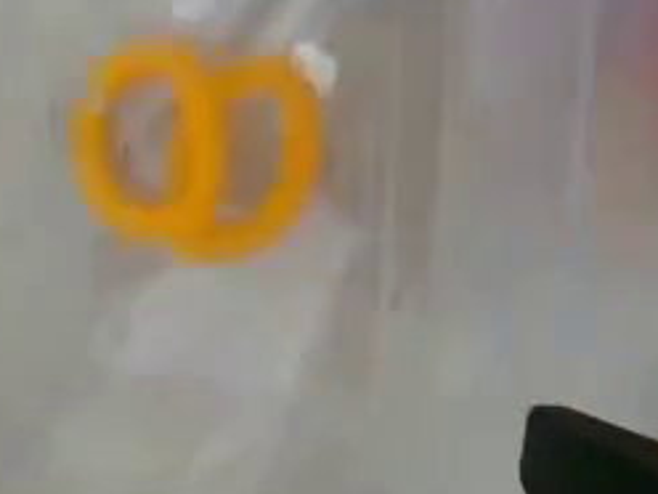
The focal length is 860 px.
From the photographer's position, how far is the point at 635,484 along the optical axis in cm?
9.3

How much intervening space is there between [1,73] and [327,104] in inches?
3.62

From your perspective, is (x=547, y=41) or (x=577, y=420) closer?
(x=577, y=420)

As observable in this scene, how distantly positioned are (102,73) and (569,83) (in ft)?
0.394

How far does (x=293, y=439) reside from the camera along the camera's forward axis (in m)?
0.254

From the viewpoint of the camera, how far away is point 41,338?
0.250 metres

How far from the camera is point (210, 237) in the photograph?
24.2cm

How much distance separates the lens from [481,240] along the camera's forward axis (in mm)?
241

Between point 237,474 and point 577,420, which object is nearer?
point 577,420

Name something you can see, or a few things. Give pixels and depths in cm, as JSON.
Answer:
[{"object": "orange keychain", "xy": [195, 147], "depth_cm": 23.7}]

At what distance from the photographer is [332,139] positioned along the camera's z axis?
0.773ft

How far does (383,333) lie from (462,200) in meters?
0.041

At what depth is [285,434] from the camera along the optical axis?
0.254m

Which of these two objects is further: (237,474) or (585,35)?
(237,474)

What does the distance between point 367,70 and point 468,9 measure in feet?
0.091

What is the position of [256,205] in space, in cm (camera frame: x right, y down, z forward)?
(-2.1, -1.1, 24.0)

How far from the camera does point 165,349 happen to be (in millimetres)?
249

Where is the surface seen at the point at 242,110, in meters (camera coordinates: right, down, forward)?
(-0.024, -0.037, 0.234)
